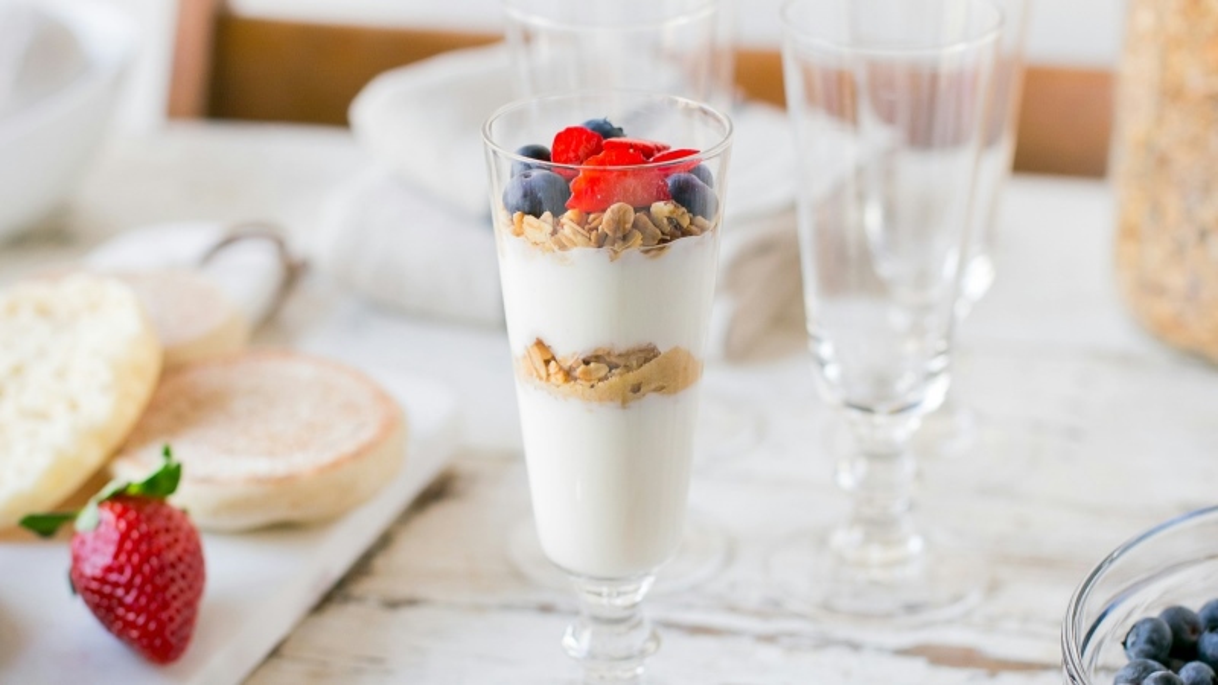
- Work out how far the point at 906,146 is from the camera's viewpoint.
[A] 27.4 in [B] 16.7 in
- A
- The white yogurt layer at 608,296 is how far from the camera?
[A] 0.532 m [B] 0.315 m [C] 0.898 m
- A
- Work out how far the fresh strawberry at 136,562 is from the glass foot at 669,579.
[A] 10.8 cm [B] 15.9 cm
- B
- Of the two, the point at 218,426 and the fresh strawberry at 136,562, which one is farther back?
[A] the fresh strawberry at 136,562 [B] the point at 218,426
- B
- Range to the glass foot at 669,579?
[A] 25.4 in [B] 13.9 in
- A
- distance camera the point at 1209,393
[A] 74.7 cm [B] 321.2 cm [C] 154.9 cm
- A
